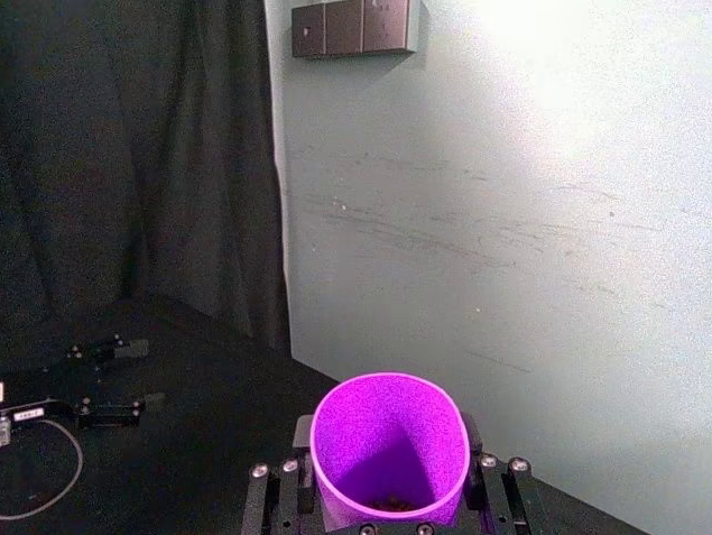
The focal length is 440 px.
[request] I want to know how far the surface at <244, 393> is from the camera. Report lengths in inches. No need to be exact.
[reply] 24 in
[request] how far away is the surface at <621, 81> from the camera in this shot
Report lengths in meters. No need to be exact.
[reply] 0.59 m
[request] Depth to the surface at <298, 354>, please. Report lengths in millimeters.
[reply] 1158 mm
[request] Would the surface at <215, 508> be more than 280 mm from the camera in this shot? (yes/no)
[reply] yes
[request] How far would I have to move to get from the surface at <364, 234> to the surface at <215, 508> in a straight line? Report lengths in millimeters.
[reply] 593 mm
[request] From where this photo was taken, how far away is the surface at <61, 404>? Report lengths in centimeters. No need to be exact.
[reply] 40 cm
